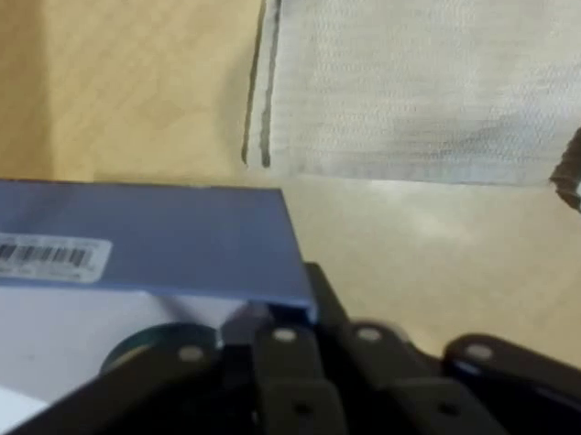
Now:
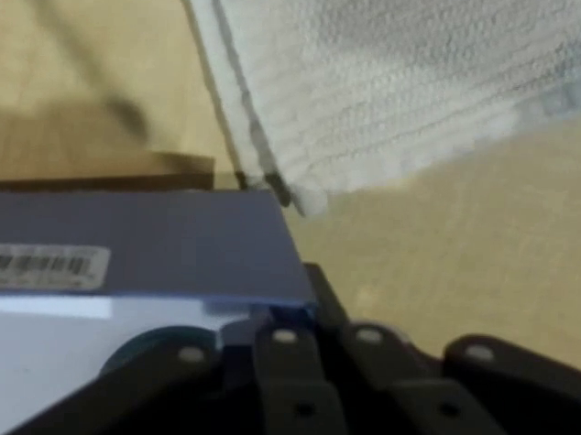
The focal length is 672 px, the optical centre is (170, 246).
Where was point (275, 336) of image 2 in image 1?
on the gripper
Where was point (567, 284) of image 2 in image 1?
[411, 304]
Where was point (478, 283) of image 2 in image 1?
[359, 278]
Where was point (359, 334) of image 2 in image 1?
on the gripper
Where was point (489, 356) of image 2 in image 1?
on the gripper
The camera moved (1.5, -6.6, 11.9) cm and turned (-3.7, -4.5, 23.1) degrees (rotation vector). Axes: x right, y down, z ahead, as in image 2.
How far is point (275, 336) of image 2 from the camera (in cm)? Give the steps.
In image 1: it moves with the camera, so can't triangulate
Depth: about 12.9 cm
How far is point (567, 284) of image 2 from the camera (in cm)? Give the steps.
In image 1: (411, 304)
Lens distortion: small
With the camera's turn undone = (411, 304) rotated by (3.7, 4.5, -23.1) degrees = (466, 150)
Parallax in y = 150 - 284 = -134 px
Pixels from centre = 150 - 246 = -96 px
Depth = (focal length * move down - pixels from centre * move ahead) / parallax = (672 * (-6.6) - (-96) * 11.9) / (-134) = (-4435.2 - (-1142.4)) / (-134) = -3292.8 / (-134) = 24.6 cm
